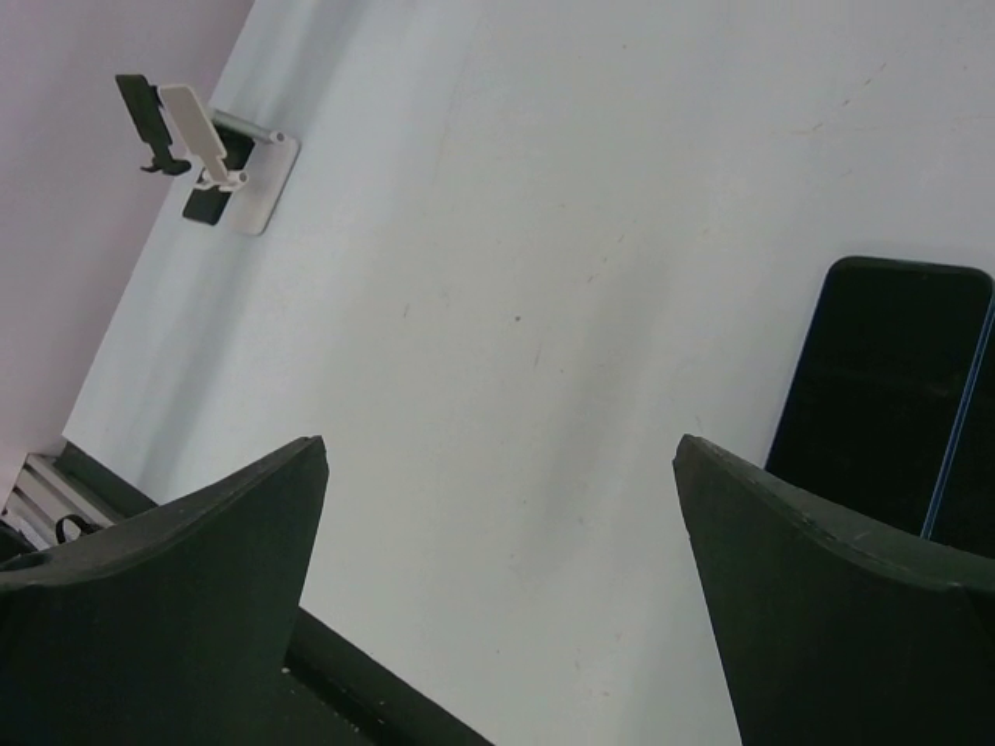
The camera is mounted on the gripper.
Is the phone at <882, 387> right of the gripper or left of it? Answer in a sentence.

For the phone at <882, 387>, it's right.

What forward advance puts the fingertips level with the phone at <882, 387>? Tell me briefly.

Roughly 9.6 centimetres ahead of the tips.

